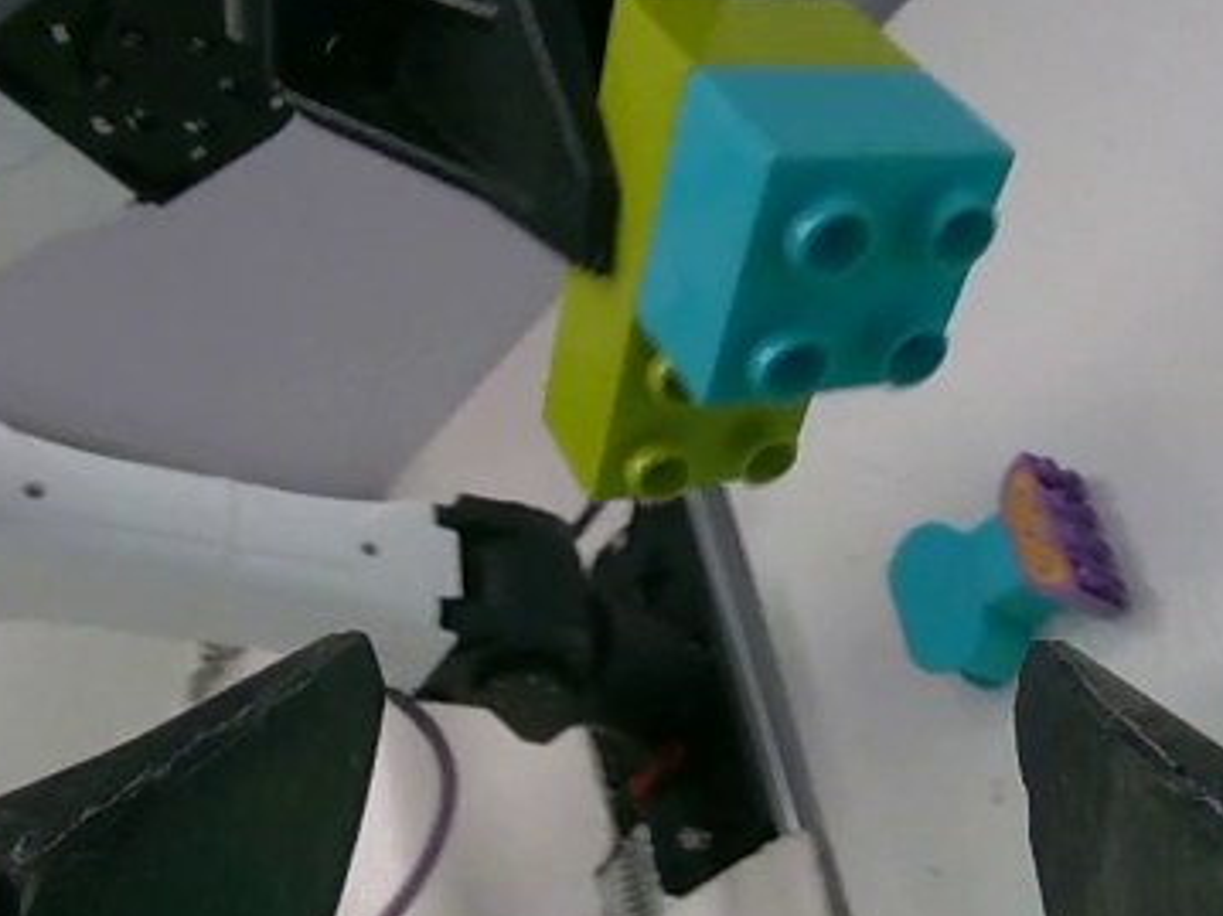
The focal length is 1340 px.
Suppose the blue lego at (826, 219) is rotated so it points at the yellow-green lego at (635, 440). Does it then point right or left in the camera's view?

left

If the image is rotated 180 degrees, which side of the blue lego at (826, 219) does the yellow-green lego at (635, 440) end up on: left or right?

right

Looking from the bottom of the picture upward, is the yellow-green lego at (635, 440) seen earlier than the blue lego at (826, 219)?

yes

